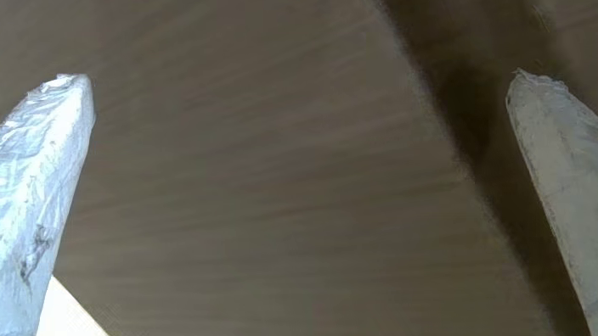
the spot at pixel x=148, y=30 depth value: 0.16 m
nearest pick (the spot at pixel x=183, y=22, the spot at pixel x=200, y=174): the spot at pixel x=183, y=22
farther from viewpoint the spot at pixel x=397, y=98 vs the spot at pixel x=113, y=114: the spot at pixel x=113, y=114
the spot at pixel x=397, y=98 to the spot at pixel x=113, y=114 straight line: 0.10 m
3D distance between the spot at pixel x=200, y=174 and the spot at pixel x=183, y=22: 0.06 m
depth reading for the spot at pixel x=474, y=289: 0.19 m
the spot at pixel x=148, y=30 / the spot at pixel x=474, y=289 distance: 0.13 m
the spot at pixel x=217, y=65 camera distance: 0.16 m
